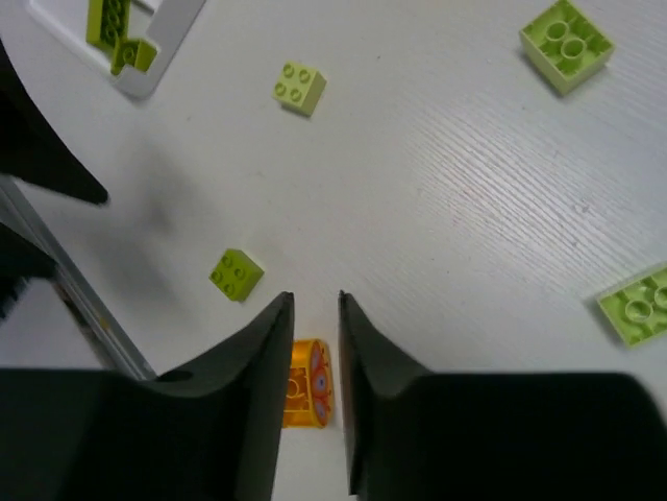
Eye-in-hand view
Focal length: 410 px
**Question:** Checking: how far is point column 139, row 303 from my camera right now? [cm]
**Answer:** 39.8

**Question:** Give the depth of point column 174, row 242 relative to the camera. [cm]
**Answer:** 38.6

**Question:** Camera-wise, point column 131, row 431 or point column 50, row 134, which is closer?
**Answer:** point column 131, row 431

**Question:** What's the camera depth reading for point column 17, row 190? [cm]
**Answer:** 48.5

